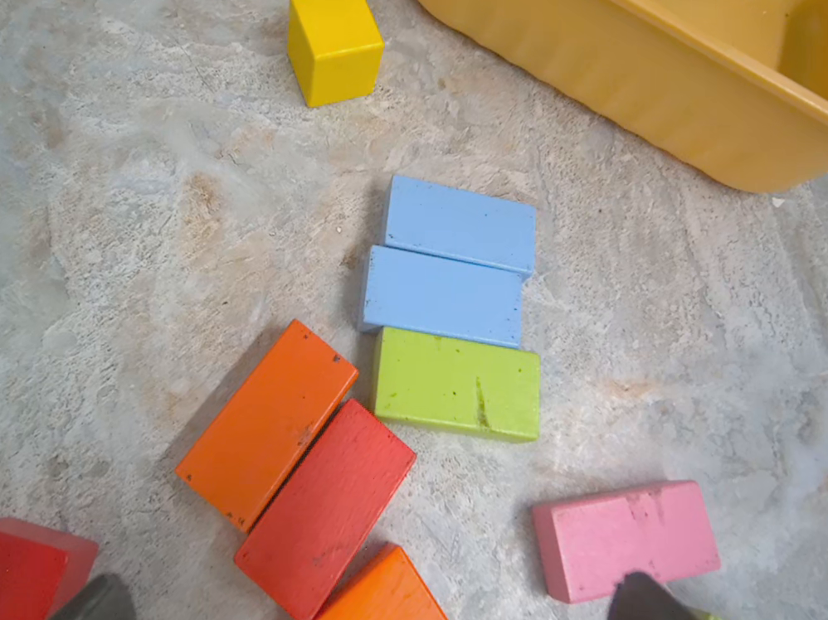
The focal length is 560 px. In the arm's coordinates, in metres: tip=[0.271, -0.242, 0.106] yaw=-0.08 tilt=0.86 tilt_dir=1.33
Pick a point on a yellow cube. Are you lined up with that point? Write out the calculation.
Yellow cube: at (336, 42)
Where the gripper would land if it went straight down: (332, 552)
Error right in the picture ≈ -0.005 m
Error up in the picture ≈ 0.160 m
Picture right, in the arm's axes = (cos(yaw), sin(yaw)) = (cos(-0.08), sin(-0.08)) = (0.997, -0.080)
Picture up, in the arm's axes = (-sin(yaw), cos(yaw)) = (0.080, 0.997)
Move = error right × picture right + error up × picture up = -0.005 × (0.997, -0.080) + 0.160 × (0.080, 0.997) = (0.008, 0.160) m
Goal = tip + move = (0.271, -0.242) + (0.008, 0.160) = (0.279, -0.082) m
Length of the move = √(0.008² + 0.160²) = 0.160 m
Lined up (within 0.02 m)? 0.160 ≥ 0.02, so no
